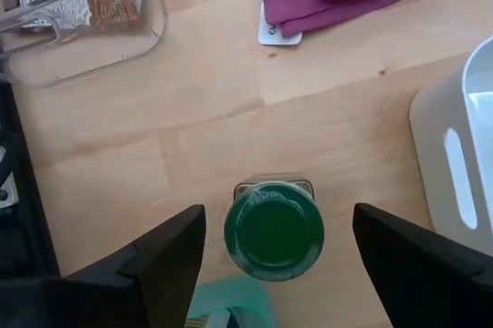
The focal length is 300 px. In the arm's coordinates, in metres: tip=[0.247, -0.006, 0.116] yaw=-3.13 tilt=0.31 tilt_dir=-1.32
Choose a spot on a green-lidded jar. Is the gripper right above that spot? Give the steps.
Green-lidded jar: pixel (273, 231)
Going straight down, the gripper lands at: (274, 207)
Error right in the image ≈ -0.001 m
Error up in the image ≈ -0.011 m
Image right, in the arm's axes = (cos(yaw), sin(yaw)) = (cos(-3.13), sin(-3.13)) = (-1.000, -0.012)
Image up, in the arm's axes = (-sin(yaw), cos(yaw)) = (0.012, -1.000)
Move = error right × image right + error up × image up = -0.001 × (-1.000, -0.012) + (-0.011) × (0.012, -1.000) = (0.001, 0.011) m
Goal = tip + move = (0.247, -0.006) + (0.001, 0.011) = (0.248, 0.005) m
Length of the move = √(0.001² + 0.011²) = 0.011 m
Lined up (within 0.02 m)? 0.011 < 0.02, so yes
